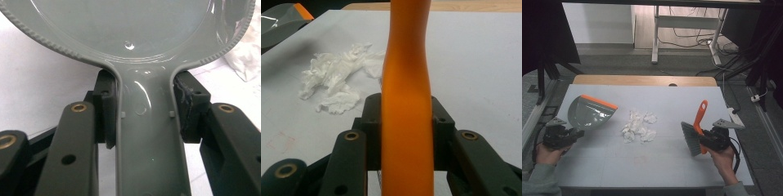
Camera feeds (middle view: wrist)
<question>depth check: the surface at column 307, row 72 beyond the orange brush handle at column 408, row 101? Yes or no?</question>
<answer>yes</answer>
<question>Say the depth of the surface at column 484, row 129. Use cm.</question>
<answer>19.3 cm</answer>
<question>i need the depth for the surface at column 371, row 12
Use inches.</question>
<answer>19.7 in</answer>
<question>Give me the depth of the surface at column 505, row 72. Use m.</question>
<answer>0.239 m</answer>
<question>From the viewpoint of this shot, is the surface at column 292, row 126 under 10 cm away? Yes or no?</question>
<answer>no</answer>
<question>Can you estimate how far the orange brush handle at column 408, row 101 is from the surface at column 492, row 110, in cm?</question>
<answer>16.6 cm</answer>
